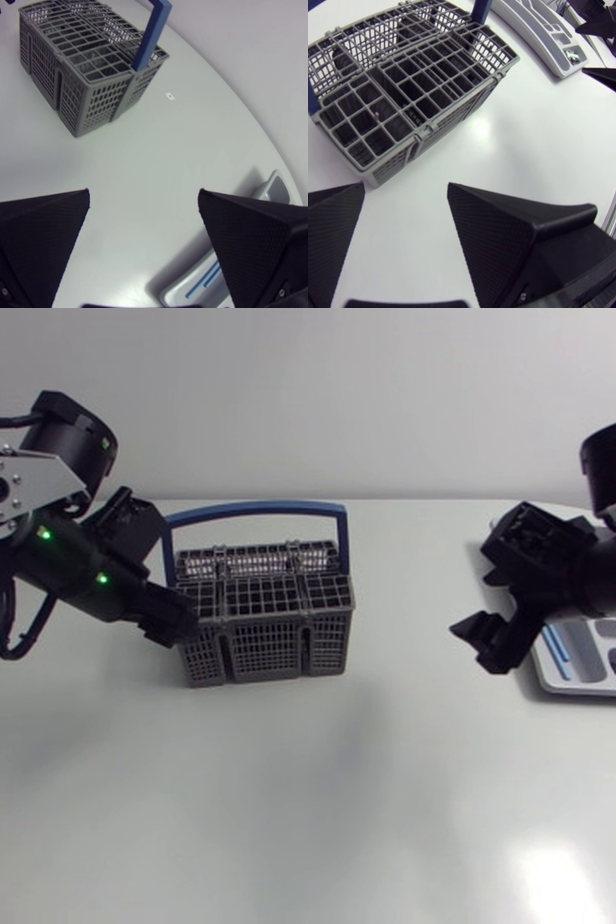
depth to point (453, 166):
26.9 cm
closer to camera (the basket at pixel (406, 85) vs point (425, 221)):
The basket at pixel (406, 85)
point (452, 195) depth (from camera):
10.6 cm
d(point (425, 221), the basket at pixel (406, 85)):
16.7 cm
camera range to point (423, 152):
25.8 cm
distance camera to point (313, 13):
26.2 cm
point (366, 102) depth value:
13.6 cm
